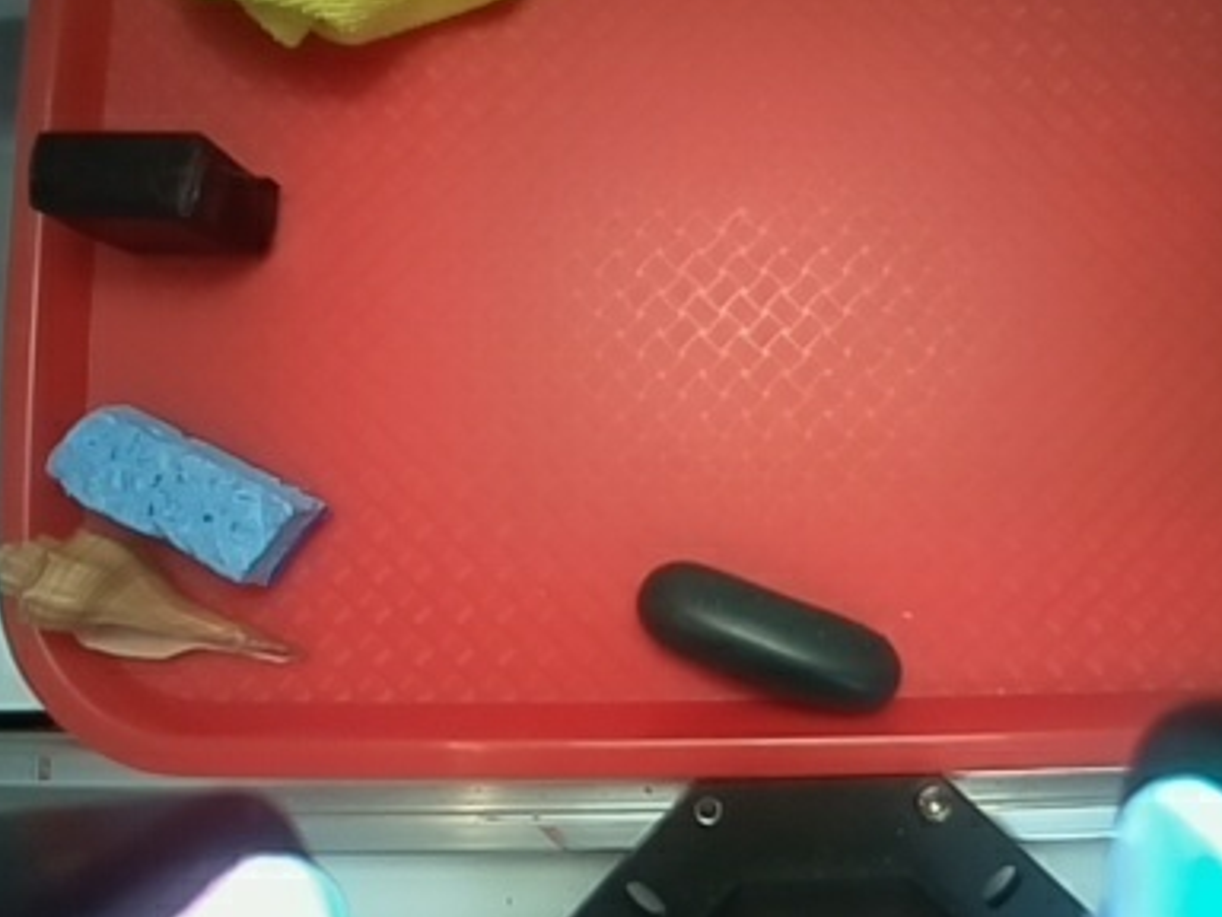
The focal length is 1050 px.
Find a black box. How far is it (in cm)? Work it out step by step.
Location: (157, 192)
Edges: (31, 185), (279, 200)
Size in pixels = √((279 − 31)² + (200 − 185)²) = 248 px
True size ≈ 6.1 cm
Depth = focal length × true size ÷ size in pixels = 1050 × 6.1 ÷ 248 = 25.8 cm
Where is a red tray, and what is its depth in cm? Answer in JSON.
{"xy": [727, 743], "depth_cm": 27.1}
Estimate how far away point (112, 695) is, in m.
0.273
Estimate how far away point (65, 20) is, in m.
0.288
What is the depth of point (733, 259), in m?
0.293
